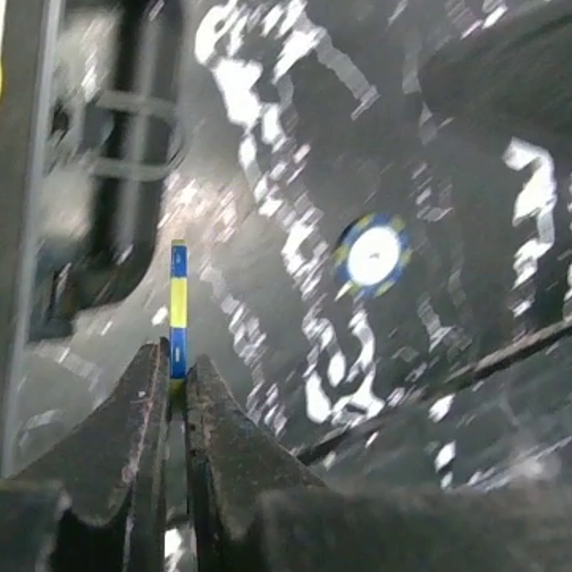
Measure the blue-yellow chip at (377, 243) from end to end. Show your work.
Actual span ≈ 4.0 cm
Endpoints: (355, 288), (391, 216)
Span in pixels = √((391 − 355)² + (288 − 216)²) = 80 px
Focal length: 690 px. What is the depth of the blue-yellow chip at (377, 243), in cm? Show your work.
Depth = focal length × actual span / span in pixels = 690 × 4.0 / 80 = 34.5 cm
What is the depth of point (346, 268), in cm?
33.2
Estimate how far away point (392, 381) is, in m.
0.359
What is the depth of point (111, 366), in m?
0.304
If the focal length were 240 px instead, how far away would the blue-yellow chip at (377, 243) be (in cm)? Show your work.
Depth = focal length × actual span / span in pixels = 240 × 4.0 / 80 = 12.0 cm
